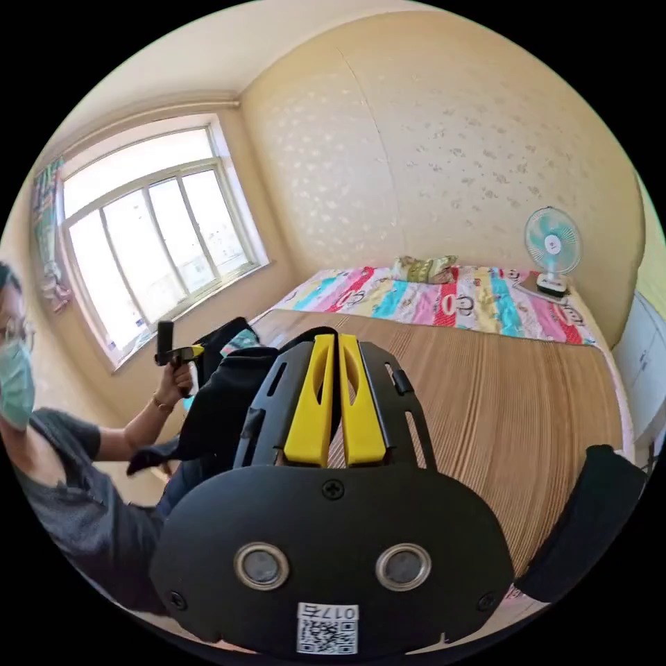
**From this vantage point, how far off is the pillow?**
Approx. 122cm.

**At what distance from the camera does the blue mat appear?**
Not in frame.

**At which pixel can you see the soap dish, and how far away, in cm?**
Not in view.

